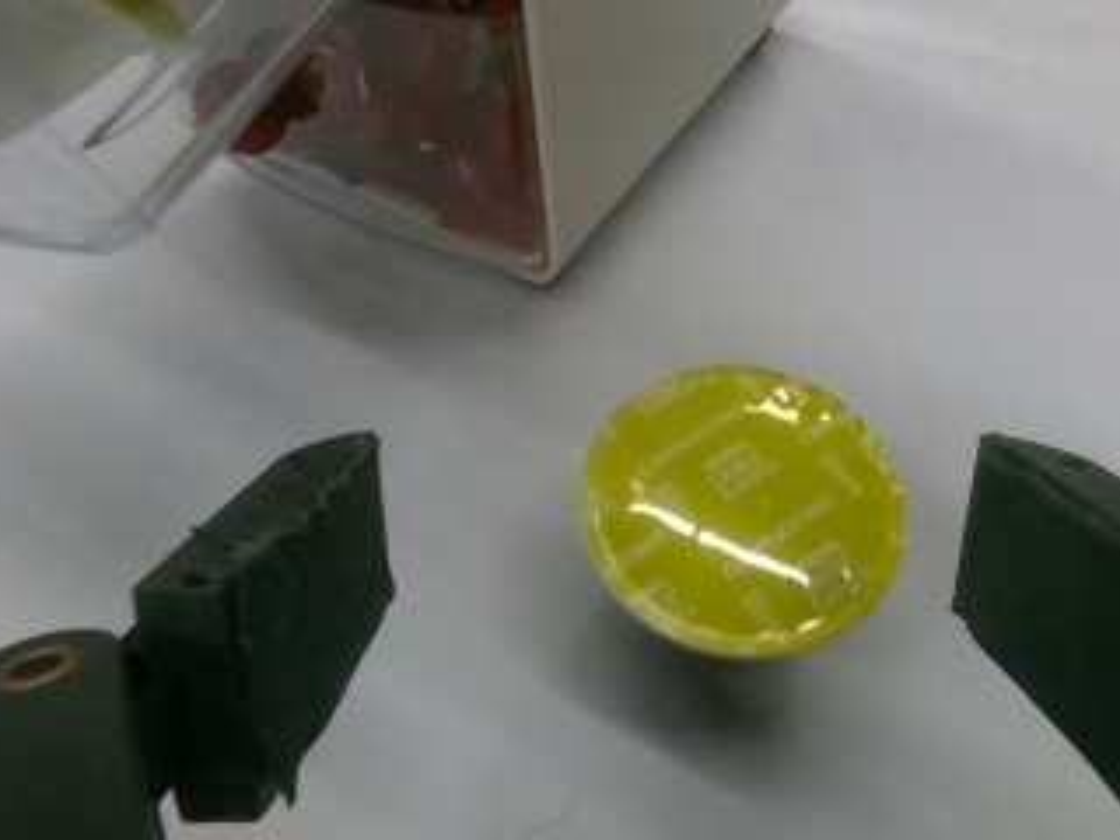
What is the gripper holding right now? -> Nothing
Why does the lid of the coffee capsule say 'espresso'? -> It doesn't; the lid is printed with the word 'cappuccino'.
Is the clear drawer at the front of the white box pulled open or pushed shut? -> Pulled open
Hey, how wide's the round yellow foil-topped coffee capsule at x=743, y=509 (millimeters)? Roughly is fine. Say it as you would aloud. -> fifty-two millimetres
